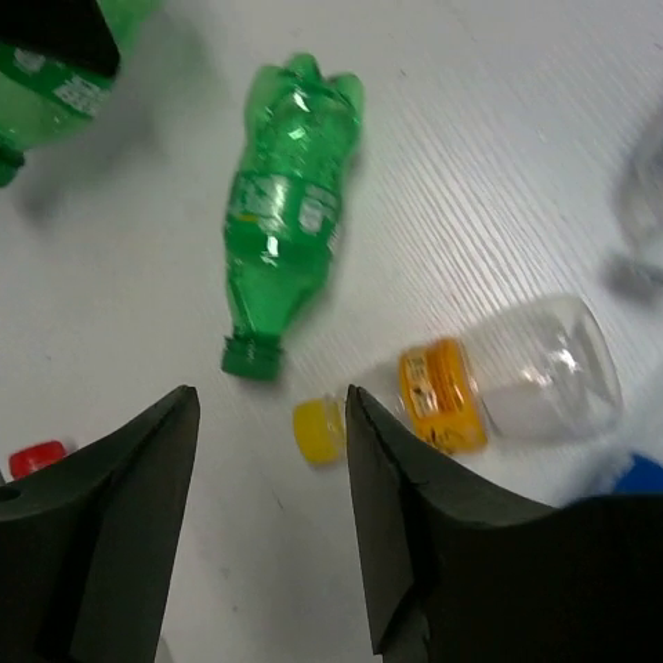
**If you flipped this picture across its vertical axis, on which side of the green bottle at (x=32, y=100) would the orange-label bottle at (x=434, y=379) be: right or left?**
Left

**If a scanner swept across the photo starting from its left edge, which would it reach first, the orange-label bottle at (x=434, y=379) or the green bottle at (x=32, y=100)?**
The green bottle

